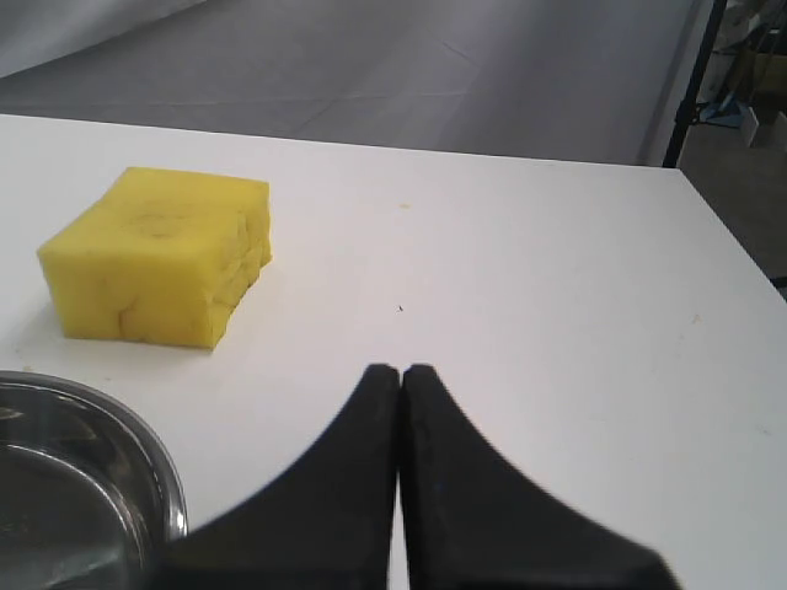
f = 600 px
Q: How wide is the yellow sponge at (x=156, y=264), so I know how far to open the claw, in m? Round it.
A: I'd estimate 0.15 m.
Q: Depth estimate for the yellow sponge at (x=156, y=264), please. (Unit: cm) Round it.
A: Approximately 36 cm.
